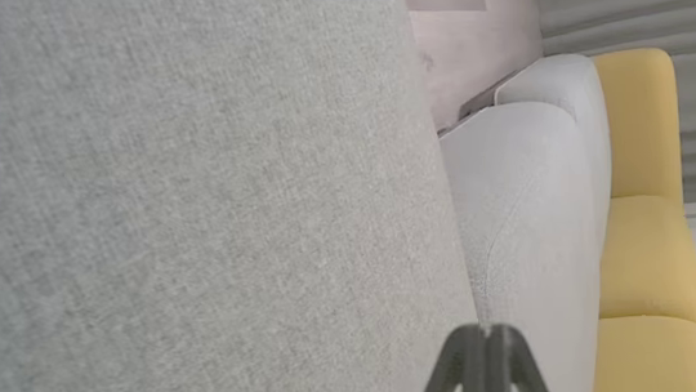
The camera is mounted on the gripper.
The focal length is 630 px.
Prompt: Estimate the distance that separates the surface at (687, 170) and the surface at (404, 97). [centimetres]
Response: 355.3 centimetres

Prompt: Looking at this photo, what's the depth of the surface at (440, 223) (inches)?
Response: 14.1 inches

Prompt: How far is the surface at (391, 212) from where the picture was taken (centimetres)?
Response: 29.2 centimetres

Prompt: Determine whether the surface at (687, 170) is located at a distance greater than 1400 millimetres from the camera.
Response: yes

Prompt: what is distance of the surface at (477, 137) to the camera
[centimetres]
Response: 113.4 centimetres

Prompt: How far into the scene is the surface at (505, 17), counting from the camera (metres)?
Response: 2.578 metres

